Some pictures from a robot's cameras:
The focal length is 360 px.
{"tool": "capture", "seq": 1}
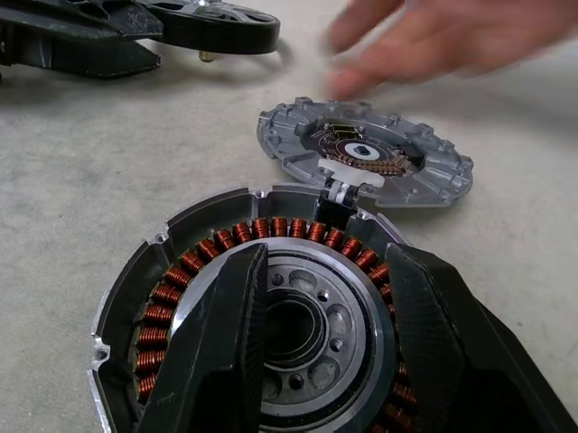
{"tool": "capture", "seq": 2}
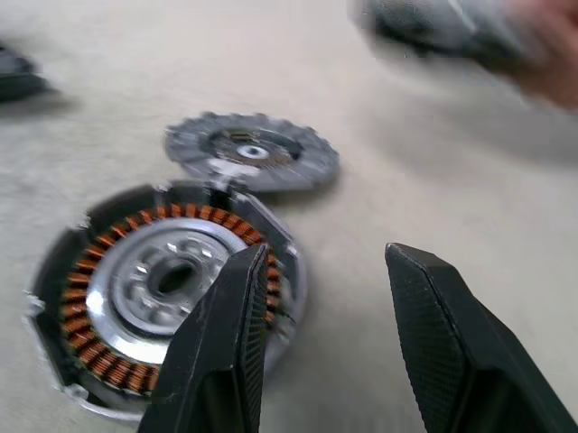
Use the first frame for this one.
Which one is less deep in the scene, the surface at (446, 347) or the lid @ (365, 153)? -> The surface at (446, 347)
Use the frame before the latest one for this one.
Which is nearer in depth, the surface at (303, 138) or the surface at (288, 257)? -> The surface at (288, 257)
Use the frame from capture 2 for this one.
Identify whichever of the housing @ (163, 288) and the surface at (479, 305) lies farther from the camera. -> The housing @ (163, 288)
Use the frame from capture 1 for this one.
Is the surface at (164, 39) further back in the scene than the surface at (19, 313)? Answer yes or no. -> Yes
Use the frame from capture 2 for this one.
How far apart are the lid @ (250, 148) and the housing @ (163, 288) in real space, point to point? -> 9.8 centimetres
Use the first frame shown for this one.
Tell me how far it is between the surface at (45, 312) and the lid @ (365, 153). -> 13.3 centimetres
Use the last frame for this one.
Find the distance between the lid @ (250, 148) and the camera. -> 20.0 centimetres
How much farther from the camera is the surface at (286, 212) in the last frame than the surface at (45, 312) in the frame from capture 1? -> 7.5 centimetres
